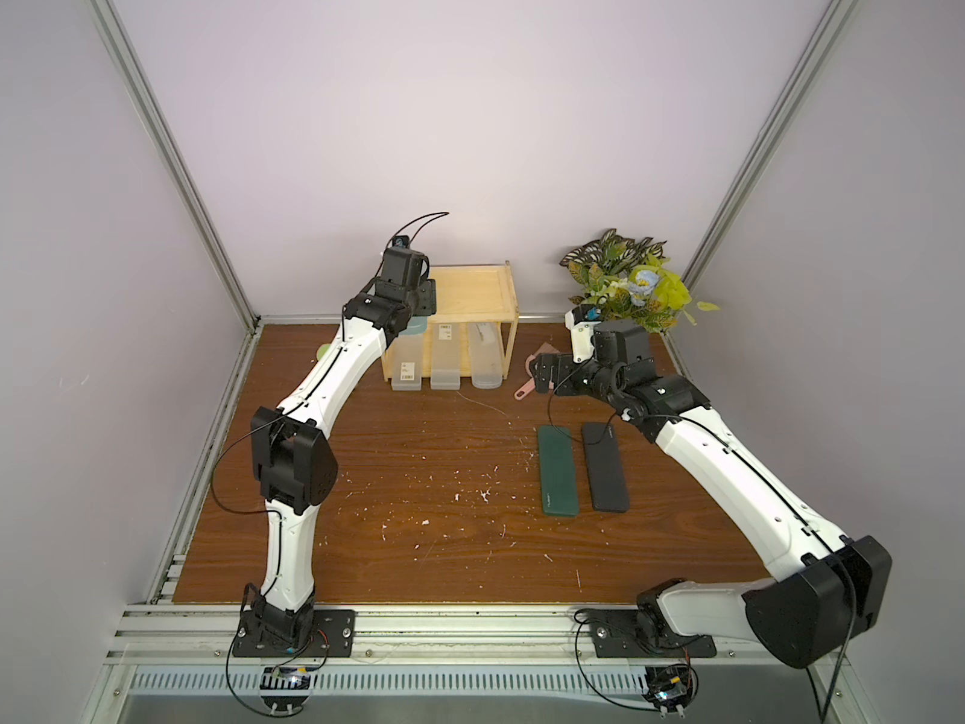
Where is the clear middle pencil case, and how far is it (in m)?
(445, 339), 1.134 m
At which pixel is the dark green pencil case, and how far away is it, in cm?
(557, 466), 94.7 cm
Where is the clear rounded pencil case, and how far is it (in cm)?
(485, 339), 114.6 cm
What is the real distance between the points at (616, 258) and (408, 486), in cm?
70.5
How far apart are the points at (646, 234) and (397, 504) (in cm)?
84.6
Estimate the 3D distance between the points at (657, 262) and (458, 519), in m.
0.723
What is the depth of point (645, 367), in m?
0.581
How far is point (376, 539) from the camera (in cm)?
86.2
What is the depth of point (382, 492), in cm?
91.7
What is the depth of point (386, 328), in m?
0.631
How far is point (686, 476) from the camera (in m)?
0.516
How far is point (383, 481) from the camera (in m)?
0.932
